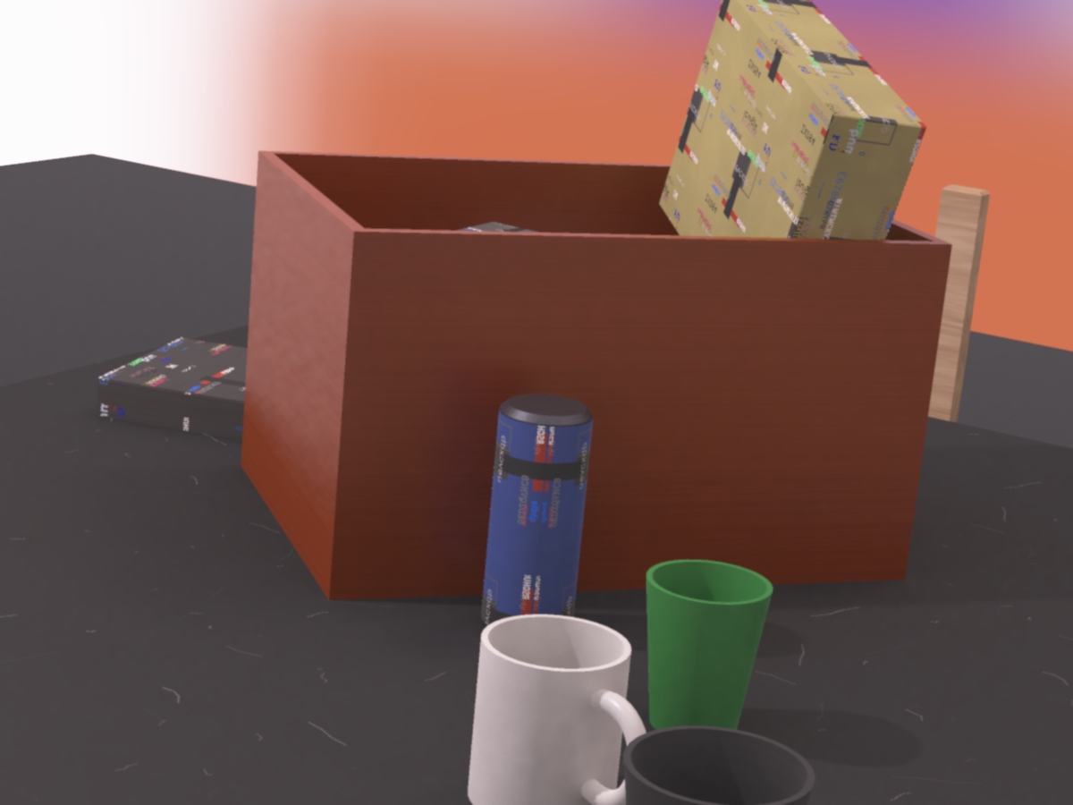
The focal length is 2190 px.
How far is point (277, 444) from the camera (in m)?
1.409
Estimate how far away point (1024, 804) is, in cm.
109.4
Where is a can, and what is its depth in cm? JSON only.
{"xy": [536, 507], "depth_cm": 122.1}
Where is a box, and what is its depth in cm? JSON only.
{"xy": [789, 132], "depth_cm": 133.8}
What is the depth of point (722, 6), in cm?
144.7
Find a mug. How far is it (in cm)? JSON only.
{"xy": [551, 713], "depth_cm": 100.4}
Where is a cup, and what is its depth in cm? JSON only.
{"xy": [702, 640], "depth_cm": 111.0}
